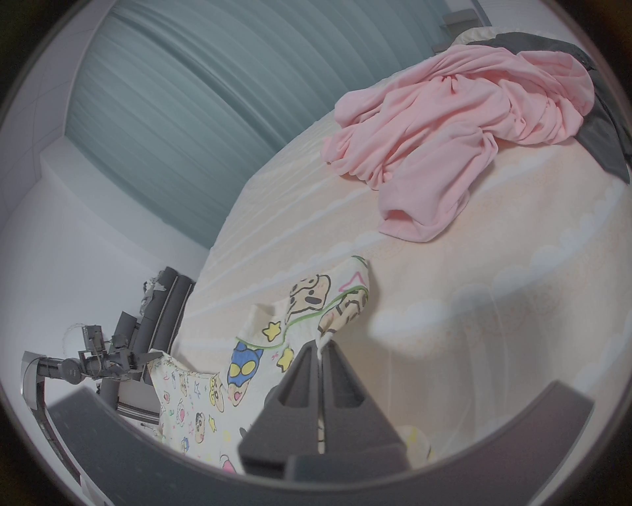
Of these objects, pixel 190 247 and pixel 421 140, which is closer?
pixel 421 140

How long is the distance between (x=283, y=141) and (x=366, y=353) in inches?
53.67

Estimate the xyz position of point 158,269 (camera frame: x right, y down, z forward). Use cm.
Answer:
(-169.3, 17.3, 142.7)

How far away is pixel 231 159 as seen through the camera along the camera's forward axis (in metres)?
1.22

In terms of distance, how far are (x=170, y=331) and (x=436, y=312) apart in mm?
2001

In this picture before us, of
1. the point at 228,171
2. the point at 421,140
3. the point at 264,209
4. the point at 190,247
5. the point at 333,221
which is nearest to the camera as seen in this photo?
the point at 421,140

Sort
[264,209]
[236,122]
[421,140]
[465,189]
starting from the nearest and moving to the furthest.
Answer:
[465,189] → [421,140] → [264,209] → [236,122]

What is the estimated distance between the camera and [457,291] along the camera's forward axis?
3.27 inches

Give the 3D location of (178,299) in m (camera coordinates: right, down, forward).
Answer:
(-1.433, 0.487, 1.448)

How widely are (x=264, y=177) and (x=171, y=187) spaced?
1.44 metres

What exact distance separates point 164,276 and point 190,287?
314mm

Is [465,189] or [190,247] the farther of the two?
[190,247]

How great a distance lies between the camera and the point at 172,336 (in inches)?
48.62

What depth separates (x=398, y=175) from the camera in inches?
4.08

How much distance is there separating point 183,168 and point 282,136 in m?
0.97

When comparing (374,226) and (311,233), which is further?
(311,233)

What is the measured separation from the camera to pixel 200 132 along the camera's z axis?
3.312 feet

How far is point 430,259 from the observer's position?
4.09 inches

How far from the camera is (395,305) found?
0.10m

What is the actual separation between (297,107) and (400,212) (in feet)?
4.13

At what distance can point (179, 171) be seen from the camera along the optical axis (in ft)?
4.02

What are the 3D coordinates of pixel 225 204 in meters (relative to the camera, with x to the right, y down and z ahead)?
(-0.906, -0.488, 1.561)

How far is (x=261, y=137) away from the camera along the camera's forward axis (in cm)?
109.5
